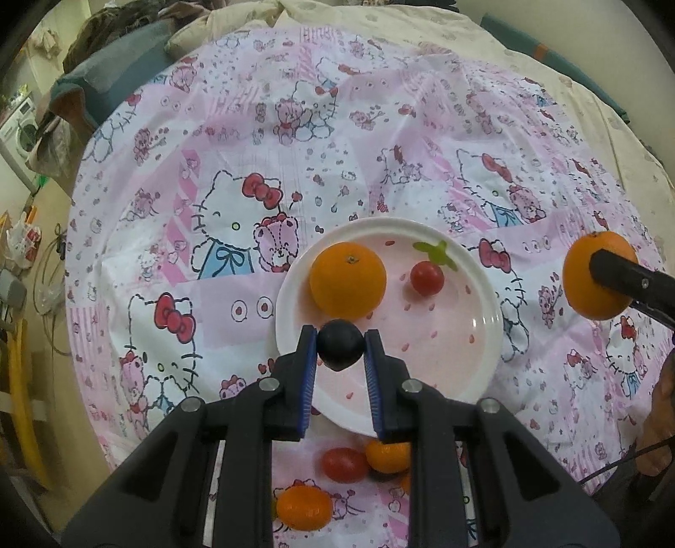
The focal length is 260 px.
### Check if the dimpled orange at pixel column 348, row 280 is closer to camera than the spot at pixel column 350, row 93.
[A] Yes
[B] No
[A] Yes

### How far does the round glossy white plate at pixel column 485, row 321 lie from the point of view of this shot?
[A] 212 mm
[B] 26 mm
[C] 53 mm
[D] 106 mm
[A] 212 mm

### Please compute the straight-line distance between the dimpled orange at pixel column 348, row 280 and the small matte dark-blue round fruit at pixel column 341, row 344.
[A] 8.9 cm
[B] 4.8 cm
[A] 8.9 cm

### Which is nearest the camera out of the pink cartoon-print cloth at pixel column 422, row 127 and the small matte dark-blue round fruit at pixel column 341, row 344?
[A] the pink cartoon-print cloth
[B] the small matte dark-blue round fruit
[B] the small matte dark-blue round fruit

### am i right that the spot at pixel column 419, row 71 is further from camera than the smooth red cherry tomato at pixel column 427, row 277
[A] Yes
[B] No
[A] Yes

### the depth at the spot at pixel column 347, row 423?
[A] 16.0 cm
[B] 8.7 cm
[A] 16.0 cm

